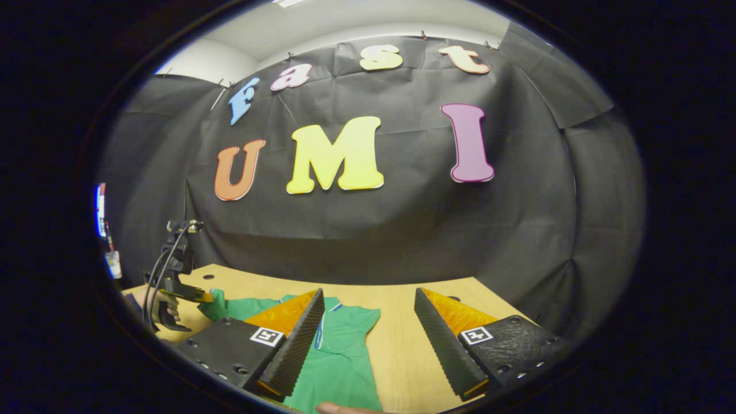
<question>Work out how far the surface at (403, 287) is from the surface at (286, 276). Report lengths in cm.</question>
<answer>Approximately 43.4 centimeters.</answer>
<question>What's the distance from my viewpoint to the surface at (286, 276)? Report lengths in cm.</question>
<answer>Approximately 61.3 centimeters.</answer>
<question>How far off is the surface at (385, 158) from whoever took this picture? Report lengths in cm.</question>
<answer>Approximately 57.5 centimeters.</answer>
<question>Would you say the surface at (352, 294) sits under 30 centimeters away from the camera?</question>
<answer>No.</answer>
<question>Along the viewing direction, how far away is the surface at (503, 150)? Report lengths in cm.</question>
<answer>Approximately 46.7 centimeters.</answer>
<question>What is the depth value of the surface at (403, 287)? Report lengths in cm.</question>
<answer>Approximately 55.5 centimeters.</answer>
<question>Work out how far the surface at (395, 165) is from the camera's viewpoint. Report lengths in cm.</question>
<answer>Approximately 56.3 centimeters.</answer>
